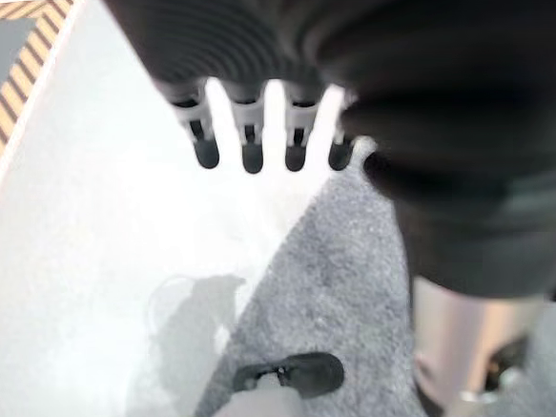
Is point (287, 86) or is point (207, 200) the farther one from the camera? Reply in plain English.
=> From the camera's viewpoint, the farther of point (287, 86) and point (207, 200) is point (207, 200).
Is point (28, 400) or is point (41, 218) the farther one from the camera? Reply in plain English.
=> From the camera's viewpoint, the farther of point (28, 400) and point (41, 218) is point (41, 218).
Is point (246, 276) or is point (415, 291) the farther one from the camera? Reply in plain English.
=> From the camera's viewpoint, the farther of point (246, 276) and point (415, 291) is point (246, 276).
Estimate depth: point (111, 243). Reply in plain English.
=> From where the picture was taken, point (111, 243) is about 24.4 in away.
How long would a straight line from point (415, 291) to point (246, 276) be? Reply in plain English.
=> From point (415, 291) to point (246, 276) it is 22.7 in.
